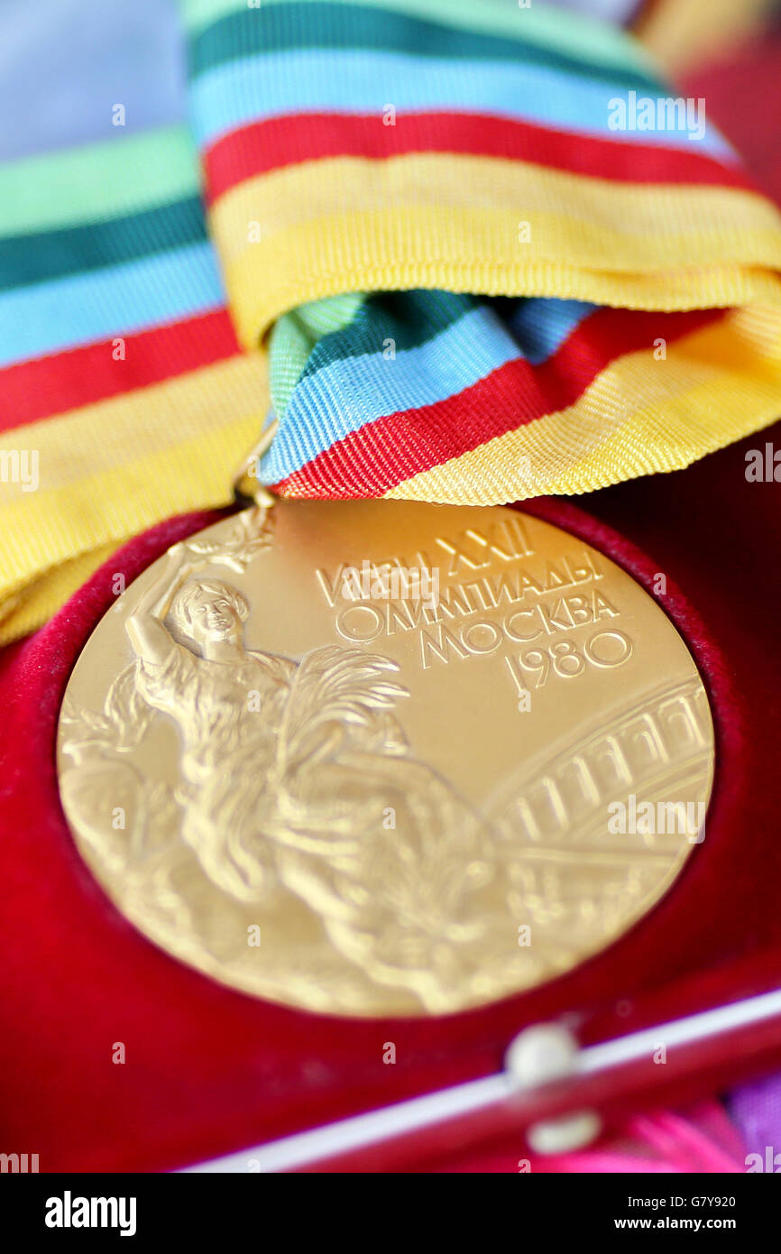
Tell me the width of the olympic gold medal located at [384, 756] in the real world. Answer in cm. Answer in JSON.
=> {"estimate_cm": 6.0}
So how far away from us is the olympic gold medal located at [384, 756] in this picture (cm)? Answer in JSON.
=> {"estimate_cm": 15.4}
